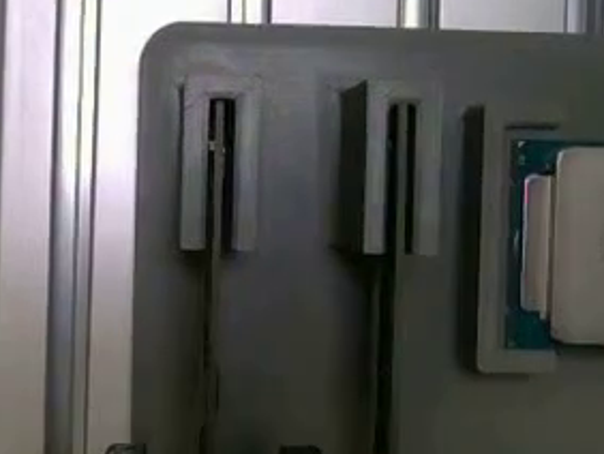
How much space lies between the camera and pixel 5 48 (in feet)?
0.612

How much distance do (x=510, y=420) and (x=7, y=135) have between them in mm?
132

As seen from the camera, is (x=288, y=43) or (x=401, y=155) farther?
(x=288, y=43)

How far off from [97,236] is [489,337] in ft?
0.291

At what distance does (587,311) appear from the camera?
0.191m

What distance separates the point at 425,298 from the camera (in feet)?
0.649

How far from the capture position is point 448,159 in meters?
0.196

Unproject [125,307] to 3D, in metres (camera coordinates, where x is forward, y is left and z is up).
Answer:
(0.191, 0.041, -0.019)

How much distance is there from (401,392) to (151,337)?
58mm

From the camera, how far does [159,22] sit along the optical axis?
7.55 inches

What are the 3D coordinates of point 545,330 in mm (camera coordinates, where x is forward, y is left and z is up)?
(191, -51, -22)

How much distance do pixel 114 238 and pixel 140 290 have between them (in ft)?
0.045

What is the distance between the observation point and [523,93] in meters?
0.201

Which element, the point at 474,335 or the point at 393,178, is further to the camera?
the point at 474,335

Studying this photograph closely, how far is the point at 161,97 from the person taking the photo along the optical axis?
0.612 feet

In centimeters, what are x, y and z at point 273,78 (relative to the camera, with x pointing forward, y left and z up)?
(19.0, 0.7, 3.3)

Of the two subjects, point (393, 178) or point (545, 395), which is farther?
point (545, 395)

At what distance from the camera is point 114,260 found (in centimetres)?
19.1

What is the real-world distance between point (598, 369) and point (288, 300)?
73 mm

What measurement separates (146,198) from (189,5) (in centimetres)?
4.6

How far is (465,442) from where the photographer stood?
0.658 ft
